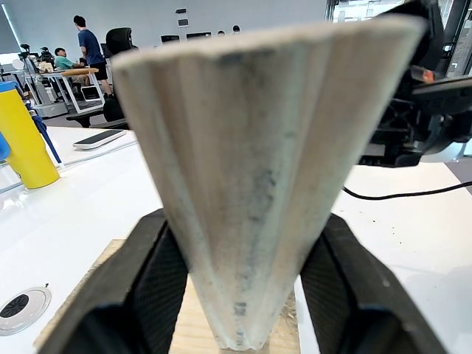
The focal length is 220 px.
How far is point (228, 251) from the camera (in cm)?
6.6
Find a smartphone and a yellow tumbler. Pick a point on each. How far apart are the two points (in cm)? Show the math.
Smartphone: pixel (97, 140), depth ≈ 61.8 cm
Yellow tumbler: pixel (28, 158), depth ≈ 42.4 cm
Gap in the image plane ≈ 8.0 cm
Depth gap = 61.8 − 42.4 = 19.4 cm
Distance = √(gap in the image plane² + depth gap²) = √(8.0² + 19.4²) = 21.0 cm
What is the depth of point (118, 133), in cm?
66.7
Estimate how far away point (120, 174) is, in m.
0.463
